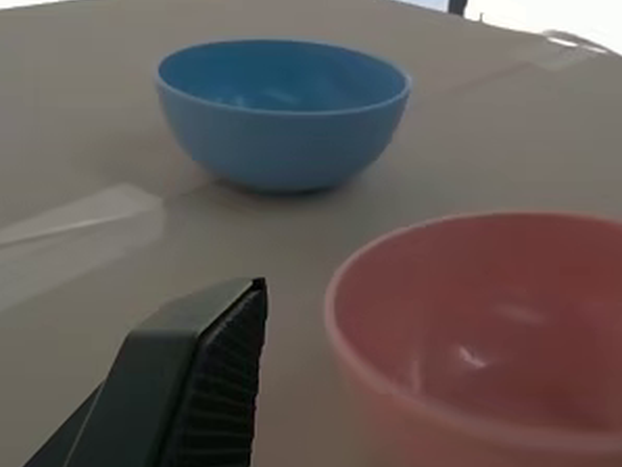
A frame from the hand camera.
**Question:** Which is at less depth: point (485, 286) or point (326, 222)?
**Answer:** point (485, 286)

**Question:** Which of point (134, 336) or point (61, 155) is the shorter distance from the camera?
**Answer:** point (134, 336)

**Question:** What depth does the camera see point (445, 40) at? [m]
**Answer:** around 0.777 meters

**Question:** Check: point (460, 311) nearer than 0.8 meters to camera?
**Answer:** yep

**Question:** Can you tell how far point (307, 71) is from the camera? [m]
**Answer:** around 0.513 meters

